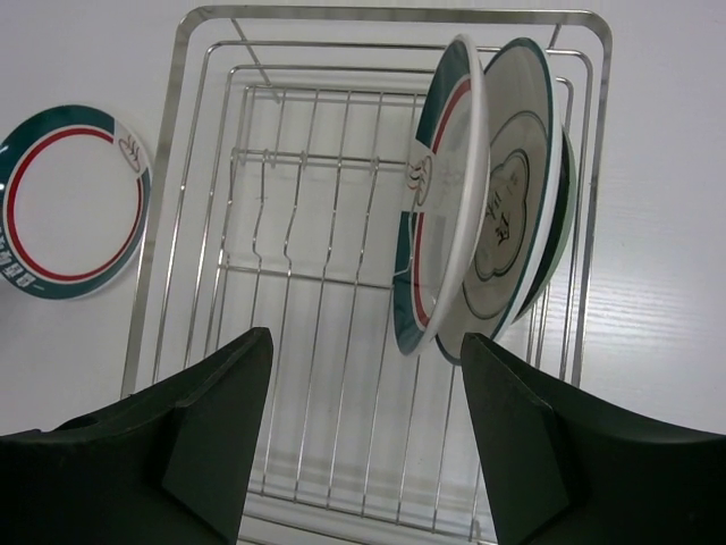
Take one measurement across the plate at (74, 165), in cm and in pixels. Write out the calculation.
Physical size ≈ 19.6 cm
Opposite edges: (75, 105), (75, 296)
Size in the image = 296 − 105 = 191 px
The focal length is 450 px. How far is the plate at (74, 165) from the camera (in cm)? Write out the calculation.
Distance from the camera = focal length × physical size / size in the image = 450 × 19.6 / 191 = 46.2 cm
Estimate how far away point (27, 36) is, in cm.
48.7
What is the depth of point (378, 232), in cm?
40.7
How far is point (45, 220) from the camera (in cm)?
46.2
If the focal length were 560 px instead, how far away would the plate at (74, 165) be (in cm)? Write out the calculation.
Distance from the camera = focal length × physical size / size in the image = 560 × 19.6 / 191 = 57.5 cm
